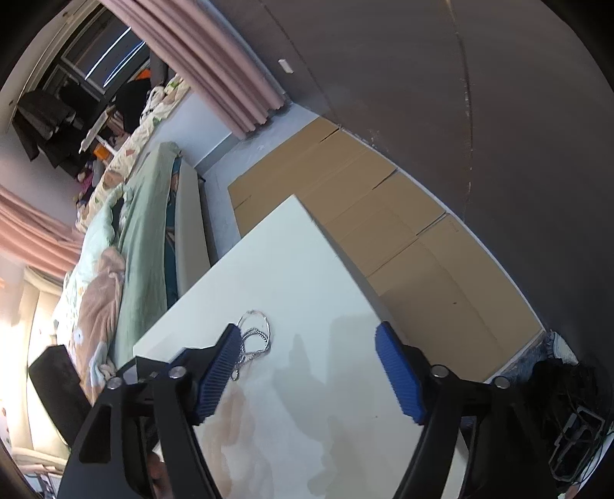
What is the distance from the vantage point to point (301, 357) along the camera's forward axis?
20.7 centimetres

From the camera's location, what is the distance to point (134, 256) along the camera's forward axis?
57.8 centimetres

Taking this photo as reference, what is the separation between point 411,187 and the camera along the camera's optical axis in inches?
28.39

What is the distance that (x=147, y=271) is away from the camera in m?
0.564

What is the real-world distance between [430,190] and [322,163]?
50.6cm

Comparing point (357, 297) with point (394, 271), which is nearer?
point (357, 297)

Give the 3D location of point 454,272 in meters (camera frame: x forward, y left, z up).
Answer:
(0.553, -0.403, -0.025)

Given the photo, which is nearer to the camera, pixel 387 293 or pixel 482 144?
pixel 482 144

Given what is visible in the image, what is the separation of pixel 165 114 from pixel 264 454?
1770 millimetres

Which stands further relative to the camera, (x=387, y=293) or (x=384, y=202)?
(x=384, y=202)

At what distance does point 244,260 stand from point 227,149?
158.2 cm

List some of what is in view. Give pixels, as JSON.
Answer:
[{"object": "chain", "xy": [255, 338]}]

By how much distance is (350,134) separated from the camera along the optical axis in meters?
0.980

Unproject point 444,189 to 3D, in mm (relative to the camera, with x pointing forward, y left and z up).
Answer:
(577, -400, 216)

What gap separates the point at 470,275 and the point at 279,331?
1.824 feet

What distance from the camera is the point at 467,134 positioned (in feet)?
1.114

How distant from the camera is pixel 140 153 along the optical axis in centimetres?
123.4

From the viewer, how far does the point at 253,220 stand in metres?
1.051
